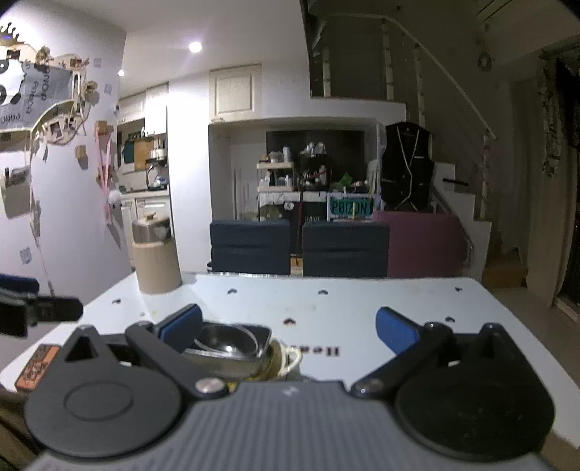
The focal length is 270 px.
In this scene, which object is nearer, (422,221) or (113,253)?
(113,253)

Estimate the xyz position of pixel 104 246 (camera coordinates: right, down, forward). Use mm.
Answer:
(-944, -19, 1075)

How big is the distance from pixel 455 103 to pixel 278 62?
1.447 m

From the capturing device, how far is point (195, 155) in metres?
2.042

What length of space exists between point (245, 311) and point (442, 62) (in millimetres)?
2395

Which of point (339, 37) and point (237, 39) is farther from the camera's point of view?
point (339, 37)

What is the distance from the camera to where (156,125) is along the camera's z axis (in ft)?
6.584

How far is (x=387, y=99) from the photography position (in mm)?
1756

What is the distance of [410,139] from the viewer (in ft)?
5.740

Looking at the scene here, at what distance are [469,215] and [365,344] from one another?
1927 mm

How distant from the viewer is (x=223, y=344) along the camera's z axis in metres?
0.388

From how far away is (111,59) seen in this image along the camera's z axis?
0.878 m

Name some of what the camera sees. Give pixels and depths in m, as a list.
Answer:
- cream bowl [290, 357]: 0.397 m
- square metal dish [232, 344]: 0.386 m

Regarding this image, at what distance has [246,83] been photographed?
1798 millimetres

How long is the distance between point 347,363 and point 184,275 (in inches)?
23.78

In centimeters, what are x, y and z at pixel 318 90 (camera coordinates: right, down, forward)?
(17.6, -125.3, 181.7)

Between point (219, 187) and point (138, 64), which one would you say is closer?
point (138, 64)

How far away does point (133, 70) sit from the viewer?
1474 millimetres
